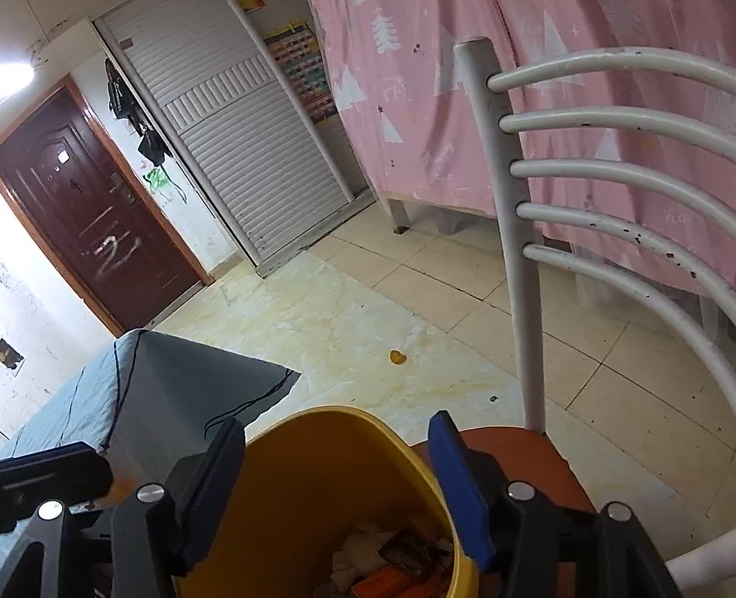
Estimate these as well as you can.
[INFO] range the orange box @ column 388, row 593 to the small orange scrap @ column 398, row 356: 96 cm
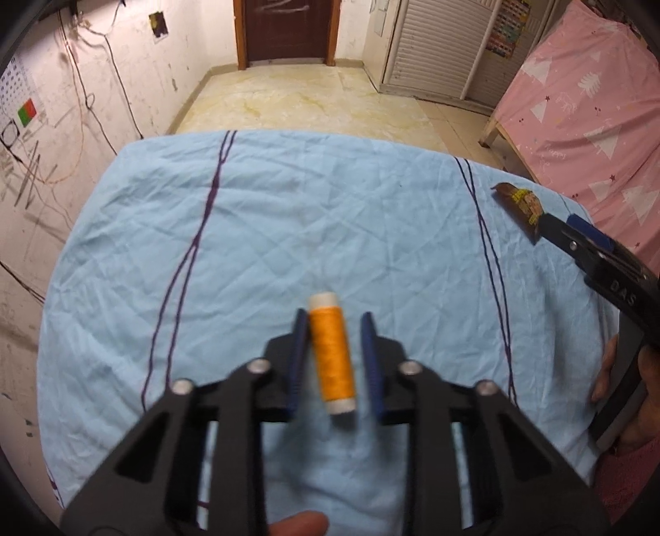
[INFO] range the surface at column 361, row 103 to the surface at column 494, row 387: 191 cm
